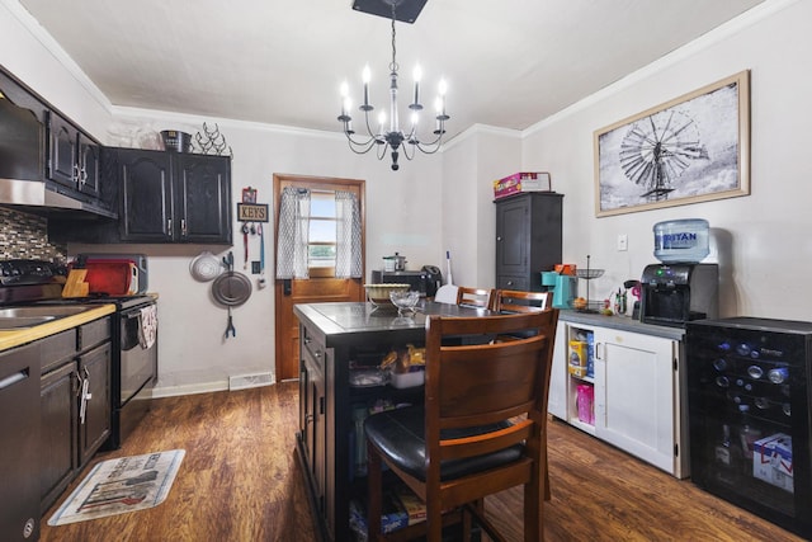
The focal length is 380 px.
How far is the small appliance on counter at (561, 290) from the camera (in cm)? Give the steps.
Edge pixels: (558, 273), (558, 308)
Real span: about 28.3 cm
Span in pixels = 308 - 273 = 35 px
Depth = focal length * real span / span in pixels = 380 * 28.3 / 35 = 307.3 cm
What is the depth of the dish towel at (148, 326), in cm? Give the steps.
Edge pixels: (147, 306), (148, 349)
Real span: about 31.2 cm
Span in pixels = sqrt((148 - 147)^2 + (349 - 306)^2) = 43 px
Depth = focal length * real span / span in pixels = 380 * 31.2 / 43 = 275.7 cm
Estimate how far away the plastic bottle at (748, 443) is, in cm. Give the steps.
Edge pixels: (748, 406), (748, 473)
Real span: about 31.3 cm
Span in pixels = 473 - 406 = 67 px
Depth = focal length * real span / span in pixels = 380 * 31.3 / 67 = 177.5 cm
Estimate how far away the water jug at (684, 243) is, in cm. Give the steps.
Edge pixels: (654, 240), (710, 240)
Real span: about 34.0 cm
Span in pixels = 710 - 654 = 56 px
Depth = focal length * real span / span in pixels = 380 * 34.0 / 56 = 230.7 cm
